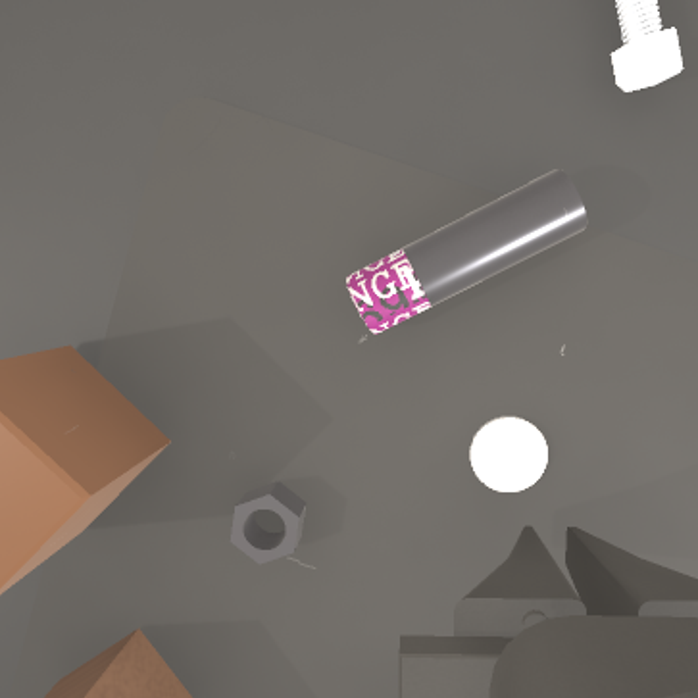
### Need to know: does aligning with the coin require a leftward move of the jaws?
Yes.

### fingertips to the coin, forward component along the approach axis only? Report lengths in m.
0.006

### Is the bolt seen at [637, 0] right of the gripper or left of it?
right

